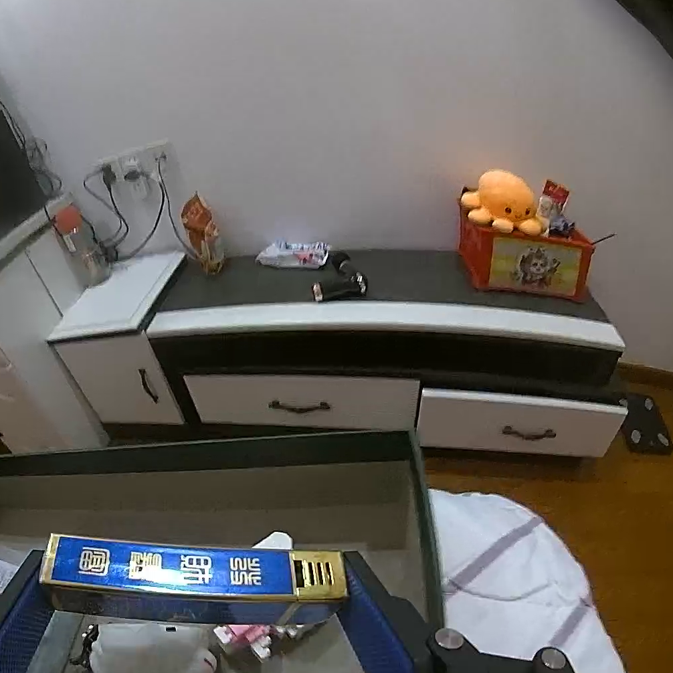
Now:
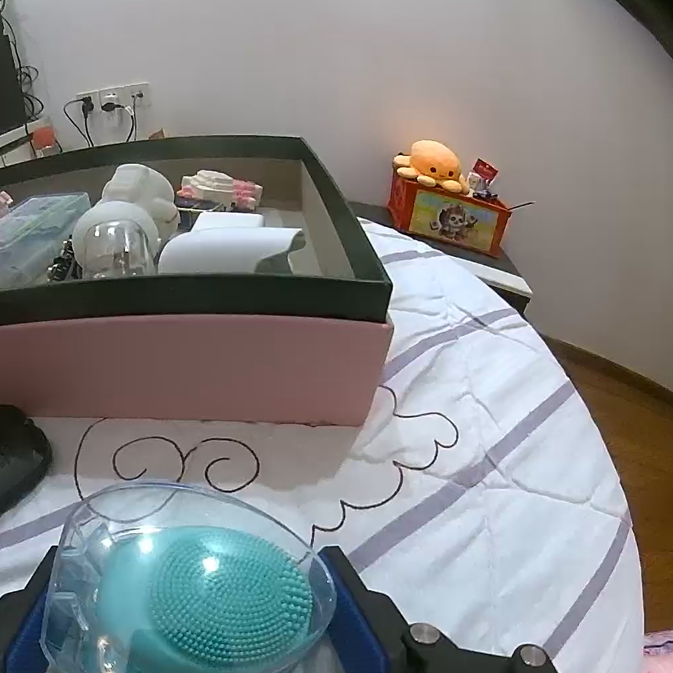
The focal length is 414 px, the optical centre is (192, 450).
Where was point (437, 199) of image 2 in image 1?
[516, 244]
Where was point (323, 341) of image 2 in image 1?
out of view
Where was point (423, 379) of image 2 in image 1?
out of view
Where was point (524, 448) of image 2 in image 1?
out of view
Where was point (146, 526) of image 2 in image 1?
out of view
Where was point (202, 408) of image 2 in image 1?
out of view
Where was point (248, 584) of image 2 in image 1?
out of view
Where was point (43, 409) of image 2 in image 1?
out of view
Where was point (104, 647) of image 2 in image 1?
out of view
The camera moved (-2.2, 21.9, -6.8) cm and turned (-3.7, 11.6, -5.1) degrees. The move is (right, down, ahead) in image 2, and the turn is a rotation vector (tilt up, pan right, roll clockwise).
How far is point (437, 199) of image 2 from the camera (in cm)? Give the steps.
In image 1: (516, 244)
Lens distortion: too large to triangulate
Estimated depth ≈ 78.8 cm
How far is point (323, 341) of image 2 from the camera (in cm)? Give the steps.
In image 1: out of view, so can't triangulate
Estimated depth ≈ 11.6 cm
